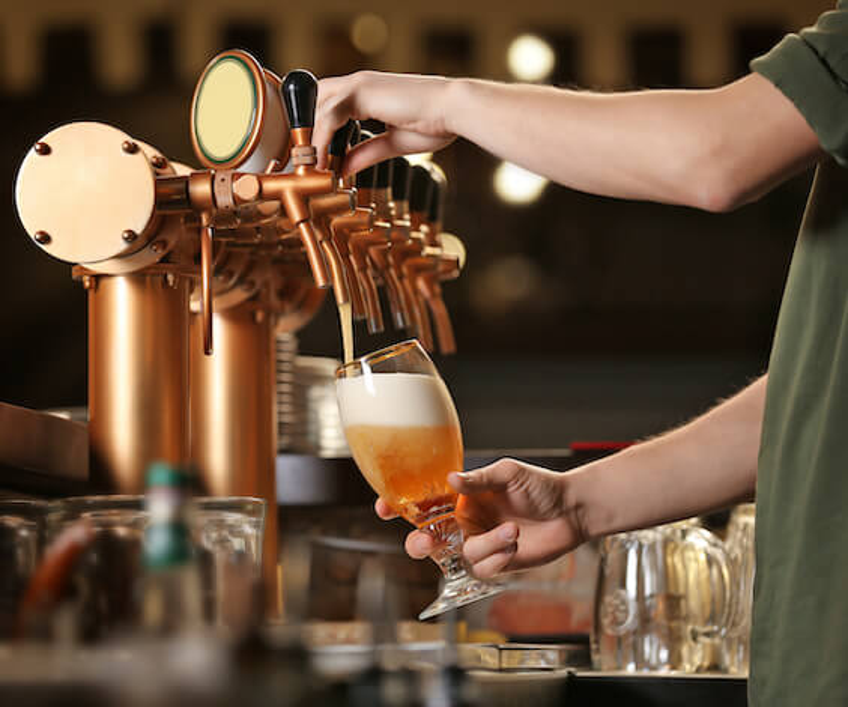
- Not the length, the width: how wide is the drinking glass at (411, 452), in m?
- It's about 0.076 m across.
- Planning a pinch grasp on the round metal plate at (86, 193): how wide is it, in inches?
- 4.0 in wide.
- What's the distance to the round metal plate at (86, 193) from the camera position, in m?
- Somewhere near 1.406 m.
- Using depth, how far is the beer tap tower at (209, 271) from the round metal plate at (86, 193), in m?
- 0.106 m
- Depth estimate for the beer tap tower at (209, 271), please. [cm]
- Looks like 140.6 cm.
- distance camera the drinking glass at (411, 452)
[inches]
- The drinking glass at (411, 452) sits about 55.1 in away.
